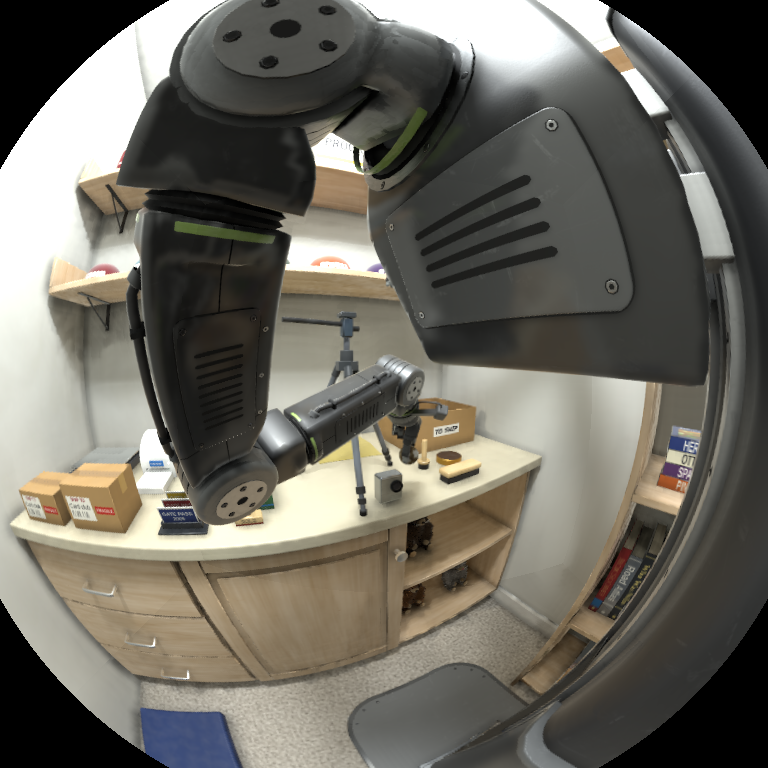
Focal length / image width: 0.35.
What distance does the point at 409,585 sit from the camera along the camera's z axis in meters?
0.641

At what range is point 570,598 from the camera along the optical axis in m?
0.581

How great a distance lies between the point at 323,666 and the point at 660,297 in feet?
3.615

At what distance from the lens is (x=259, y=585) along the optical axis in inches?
16.24

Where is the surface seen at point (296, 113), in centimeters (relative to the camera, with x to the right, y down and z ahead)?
(-3.5, -10.8, 6.2)

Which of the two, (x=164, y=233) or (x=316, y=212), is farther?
(x=316, y=212)

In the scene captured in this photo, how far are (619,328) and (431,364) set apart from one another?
121.5 centimetres

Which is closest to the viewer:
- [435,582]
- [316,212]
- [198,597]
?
[198,597]

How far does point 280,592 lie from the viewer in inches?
17.12

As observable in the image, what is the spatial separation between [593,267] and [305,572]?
2.117ft

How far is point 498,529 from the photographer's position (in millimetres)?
879

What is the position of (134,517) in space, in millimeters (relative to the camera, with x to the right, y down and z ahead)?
(-558, 299, 349)

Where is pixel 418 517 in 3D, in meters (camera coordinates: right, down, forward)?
(0.079, 0.305, 0.551)

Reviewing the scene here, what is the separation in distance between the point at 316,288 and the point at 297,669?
4.414ft

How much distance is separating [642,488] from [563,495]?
1.460ft

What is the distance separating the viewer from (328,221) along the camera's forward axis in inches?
37.68

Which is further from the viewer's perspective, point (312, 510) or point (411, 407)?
point (312, 510)

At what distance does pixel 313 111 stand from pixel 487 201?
0.080 meters

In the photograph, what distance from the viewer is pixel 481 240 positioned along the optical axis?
3.45 inches

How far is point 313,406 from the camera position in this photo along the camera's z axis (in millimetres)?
308

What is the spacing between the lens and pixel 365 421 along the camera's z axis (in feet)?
1.166

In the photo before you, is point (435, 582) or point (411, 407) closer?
point (411, 407)

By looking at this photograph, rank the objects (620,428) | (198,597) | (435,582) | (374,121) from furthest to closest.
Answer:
(435,582)
(620,428)
(198,597)
(374,121)
